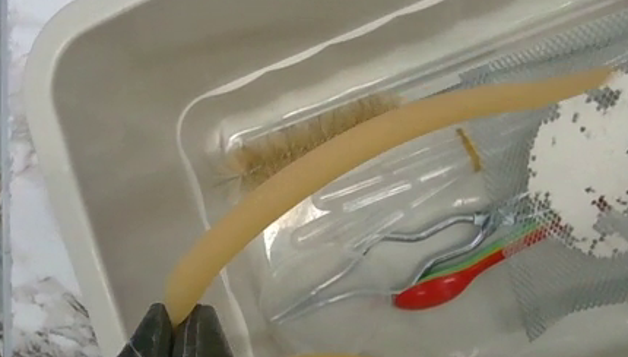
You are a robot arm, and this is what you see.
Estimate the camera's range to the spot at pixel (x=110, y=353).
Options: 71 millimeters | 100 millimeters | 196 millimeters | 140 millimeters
196 millimeters
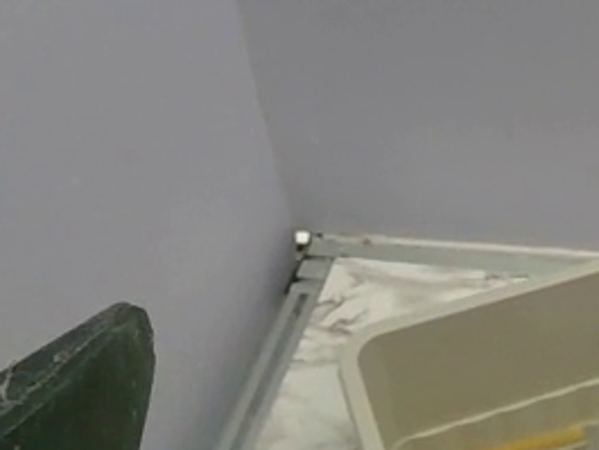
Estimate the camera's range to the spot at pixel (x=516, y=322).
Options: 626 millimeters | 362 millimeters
626 millimeters
